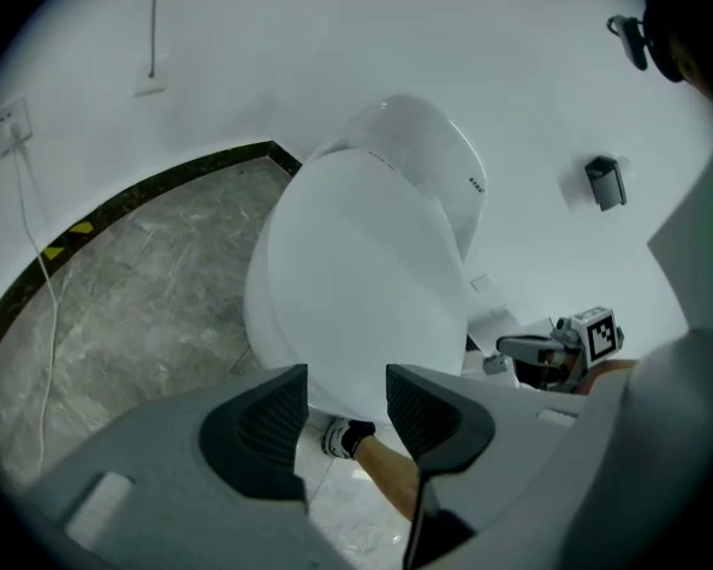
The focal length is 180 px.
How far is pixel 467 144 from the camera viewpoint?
32.8cm

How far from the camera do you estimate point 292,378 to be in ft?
0.271

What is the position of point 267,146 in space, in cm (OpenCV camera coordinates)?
(-45.4, -71.3, 72.8)

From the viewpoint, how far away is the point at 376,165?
288 millimetres

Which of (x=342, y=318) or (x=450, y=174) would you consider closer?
(x=342, y=318)

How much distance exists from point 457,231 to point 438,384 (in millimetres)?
479

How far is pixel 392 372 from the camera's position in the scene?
0.298ft

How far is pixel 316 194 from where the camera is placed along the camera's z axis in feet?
0.619

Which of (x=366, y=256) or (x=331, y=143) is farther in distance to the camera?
(x=331, y=143)

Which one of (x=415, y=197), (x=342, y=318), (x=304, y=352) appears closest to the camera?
(x=304, y=352)

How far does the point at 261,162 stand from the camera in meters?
0.752

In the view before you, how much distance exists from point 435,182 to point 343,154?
268 millimetres

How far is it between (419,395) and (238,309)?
53.8cm

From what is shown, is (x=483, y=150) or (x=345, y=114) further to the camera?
(x=345, y=114)

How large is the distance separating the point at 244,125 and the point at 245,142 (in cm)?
8.9

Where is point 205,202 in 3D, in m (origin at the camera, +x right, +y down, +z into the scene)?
(-0.551, -0.298, 0.504)

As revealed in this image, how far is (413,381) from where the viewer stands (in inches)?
2.83

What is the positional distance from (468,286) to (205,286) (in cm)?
114.1

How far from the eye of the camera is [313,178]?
19.4cm

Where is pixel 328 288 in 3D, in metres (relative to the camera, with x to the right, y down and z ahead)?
(-0.025, 0.003, 0.162)

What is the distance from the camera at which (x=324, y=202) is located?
19.1 centimetres

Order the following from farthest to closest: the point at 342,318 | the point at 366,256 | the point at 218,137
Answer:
the point at 218,137 > the point at 366,256 > the point at 342,318

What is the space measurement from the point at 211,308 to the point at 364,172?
50.6 centimetres
